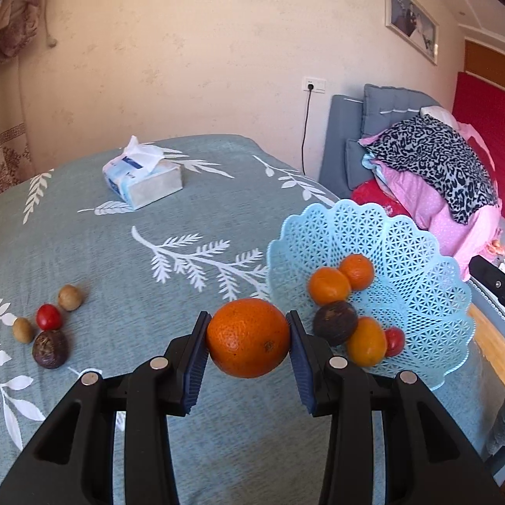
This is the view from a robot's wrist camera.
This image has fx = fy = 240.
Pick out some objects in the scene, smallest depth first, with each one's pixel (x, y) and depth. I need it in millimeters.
1. red tomato: [394, 336]; 172 mm
2. light blue plastic basket: [418, 290]; 220 mm
3. tissue pack: [140, 180]; 301 mm
4. gray cushion: [383, 107]; 1117 mm
5. gray cushion: [356, 174]; 1324 mm

